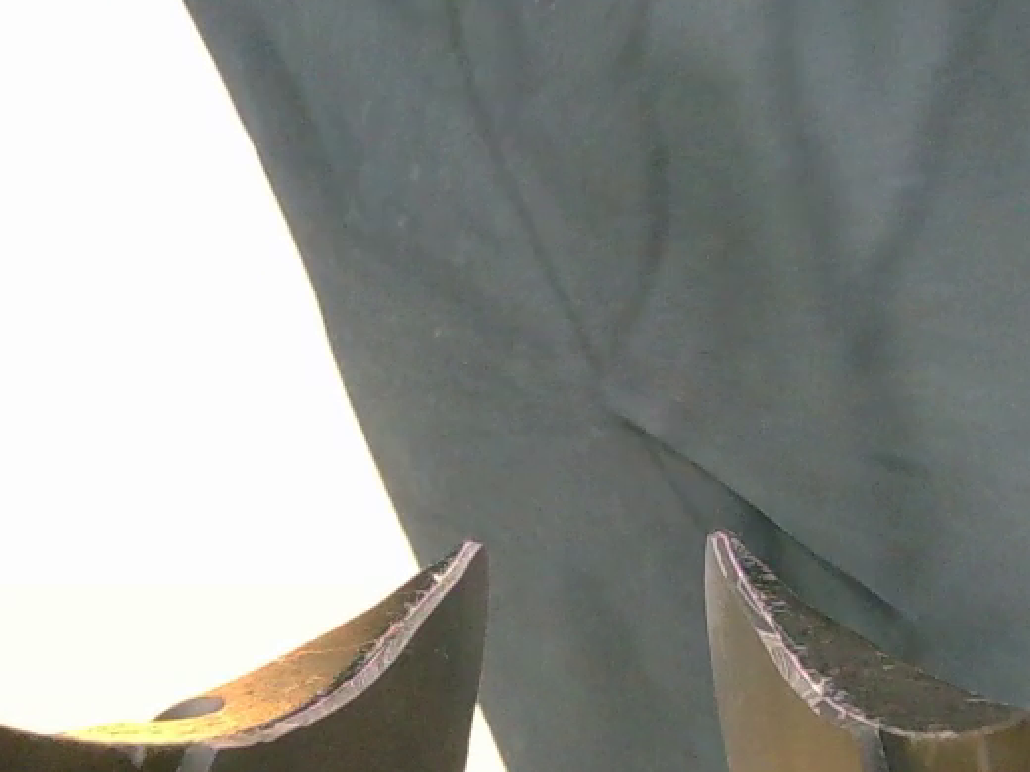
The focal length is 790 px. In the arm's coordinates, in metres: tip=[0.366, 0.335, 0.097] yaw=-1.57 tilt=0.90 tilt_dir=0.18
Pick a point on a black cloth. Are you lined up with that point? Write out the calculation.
Black cloth: pixel (852, 272)
Spot straight below the gripper: (655, 527)
Error right in the picture ≈ 0.051 m
Error up in the picture ≈ 0.063 m
Picture right, in the arm's axes = (cos(yaw), sin(yaw)) = (cos(-1.57), sin(-1.57)) = (0.001, -1.000)
Picture up, in the arm's axes = (-sin(yaw), cos(yaw)) = (1.000, 0.001)
Move = error right * picture right + error up * picture up = 0.051 * (0.001, -1.000) + 0.063 * (1.000, 0.001) = (0.063, -0.051) m
Goal = tip + move = (0.366, 0.335) + (0.063, -0.051) = (0.429, 0.284) m
Distance to move = sqrt(0.063^2 + (-0.051)^2) = 0.081 m
Lined up (within 0.02 m)? 0.081 >= 0.02, so no
